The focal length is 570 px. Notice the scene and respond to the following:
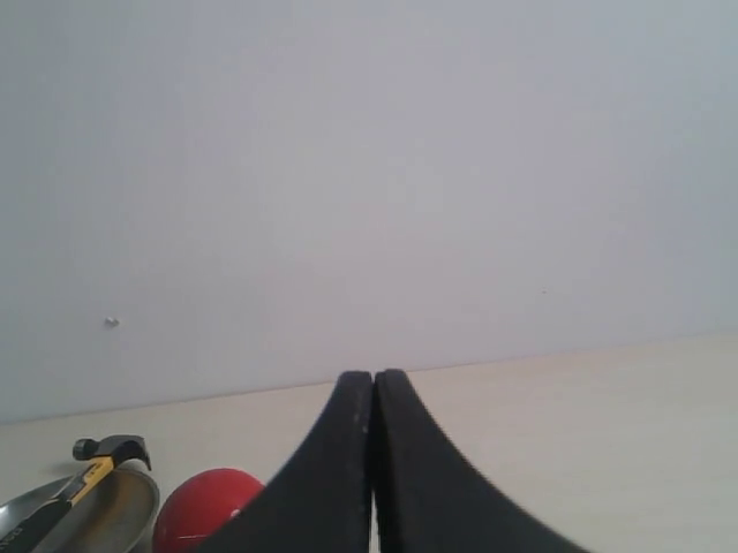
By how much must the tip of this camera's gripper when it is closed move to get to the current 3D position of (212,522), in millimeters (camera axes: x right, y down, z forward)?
(-112, 158, 289)

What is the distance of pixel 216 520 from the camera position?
16.12 inches

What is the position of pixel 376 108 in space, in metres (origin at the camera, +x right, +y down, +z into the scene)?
(0.010, -0.160, 0.627)

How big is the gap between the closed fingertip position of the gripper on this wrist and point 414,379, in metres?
0.582

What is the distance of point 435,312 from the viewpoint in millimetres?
688

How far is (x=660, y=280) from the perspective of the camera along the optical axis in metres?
0.646

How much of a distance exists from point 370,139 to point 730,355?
45.1 cm

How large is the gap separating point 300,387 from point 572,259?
369 millimetres

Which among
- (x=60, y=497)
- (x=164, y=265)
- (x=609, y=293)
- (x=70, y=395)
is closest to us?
(x=60, y=497)

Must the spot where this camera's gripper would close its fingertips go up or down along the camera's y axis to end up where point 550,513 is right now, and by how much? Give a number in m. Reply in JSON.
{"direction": "down", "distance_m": 0.162}

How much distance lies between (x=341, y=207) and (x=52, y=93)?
1.181 ft

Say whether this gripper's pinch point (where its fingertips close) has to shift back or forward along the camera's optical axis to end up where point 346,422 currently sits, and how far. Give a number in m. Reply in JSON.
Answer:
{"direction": "back", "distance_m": 0.027}

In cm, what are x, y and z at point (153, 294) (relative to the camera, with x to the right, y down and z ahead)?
(-27.1, 5.1, 72.5)

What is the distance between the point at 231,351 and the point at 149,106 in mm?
315

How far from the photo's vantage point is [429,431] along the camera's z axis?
3.56 inches

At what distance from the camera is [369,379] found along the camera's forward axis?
0.364 feet

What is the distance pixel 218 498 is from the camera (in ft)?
1.380

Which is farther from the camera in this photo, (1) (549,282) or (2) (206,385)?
(2) (206,385)

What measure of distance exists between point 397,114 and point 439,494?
0.584 meters

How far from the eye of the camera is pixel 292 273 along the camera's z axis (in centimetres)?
69.5

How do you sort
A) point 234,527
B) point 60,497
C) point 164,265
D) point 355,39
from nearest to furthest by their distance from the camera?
point 234,527 → point 60,497 → point 355,39 → point 164,265

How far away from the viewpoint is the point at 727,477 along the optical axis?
435 mm

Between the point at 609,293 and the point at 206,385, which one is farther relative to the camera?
the point at 206,385

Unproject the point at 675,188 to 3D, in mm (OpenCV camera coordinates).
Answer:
(331, -71, 616)

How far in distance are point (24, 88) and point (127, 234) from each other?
0.201 metres

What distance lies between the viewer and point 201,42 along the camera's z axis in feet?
2.062

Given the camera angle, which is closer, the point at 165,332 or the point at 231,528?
the point at 231,528
